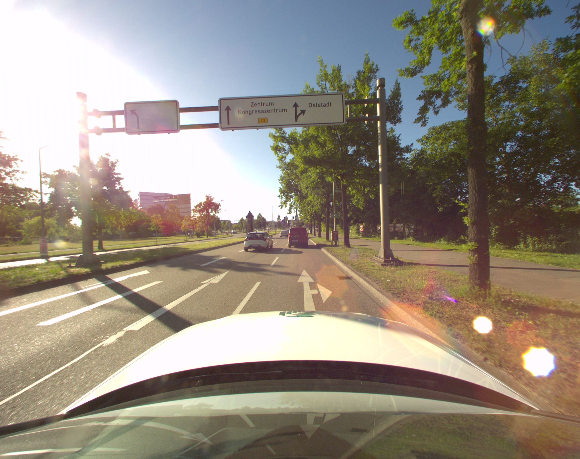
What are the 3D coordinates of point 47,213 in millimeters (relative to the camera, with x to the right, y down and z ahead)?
(-23762, -1363, 20899)

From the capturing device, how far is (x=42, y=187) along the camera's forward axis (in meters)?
19.6

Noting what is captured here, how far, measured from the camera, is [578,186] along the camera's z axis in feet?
31.3

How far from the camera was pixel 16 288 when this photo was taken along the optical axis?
5.58 meters

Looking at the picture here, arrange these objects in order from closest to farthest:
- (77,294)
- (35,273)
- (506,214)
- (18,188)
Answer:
(77,294) → (35,273) → (506,214) → (18,188)

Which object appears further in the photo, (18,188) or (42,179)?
(42,179)

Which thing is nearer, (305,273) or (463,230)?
(305,273)

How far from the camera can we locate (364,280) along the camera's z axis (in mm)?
5872

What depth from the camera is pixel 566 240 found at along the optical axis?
10.4 m

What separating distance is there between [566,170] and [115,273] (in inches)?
700

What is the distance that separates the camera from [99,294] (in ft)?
17.6

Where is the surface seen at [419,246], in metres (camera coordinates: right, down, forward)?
(7.85, 1.15, 13.56)

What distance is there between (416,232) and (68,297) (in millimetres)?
22873

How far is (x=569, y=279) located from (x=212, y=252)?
15.8 m

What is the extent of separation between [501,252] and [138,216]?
117 feet

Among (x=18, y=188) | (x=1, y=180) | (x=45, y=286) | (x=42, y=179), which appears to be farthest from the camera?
(x=42, y=179)

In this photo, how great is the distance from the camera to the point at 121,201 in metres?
25.2

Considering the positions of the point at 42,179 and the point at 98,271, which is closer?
the point at 98,271

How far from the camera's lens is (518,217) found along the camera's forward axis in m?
12.9

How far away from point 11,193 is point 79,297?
19309mm

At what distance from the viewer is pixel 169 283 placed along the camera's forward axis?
6462 millimetres

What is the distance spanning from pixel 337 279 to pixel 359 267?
4.43ft

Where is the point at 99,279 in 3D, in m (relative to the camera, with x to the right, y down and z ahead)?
(-6.47, 1.68, 7.20)
